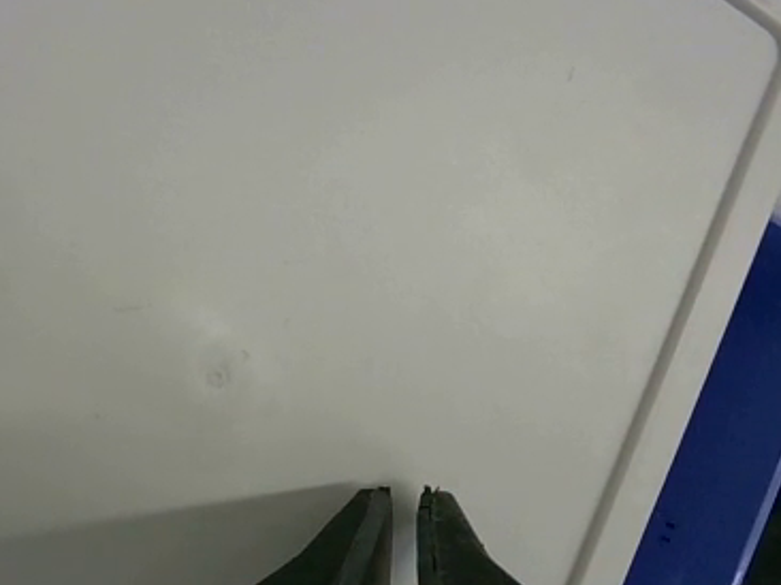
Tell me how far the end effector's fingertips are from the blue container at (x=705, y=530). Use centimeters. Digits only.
18.8
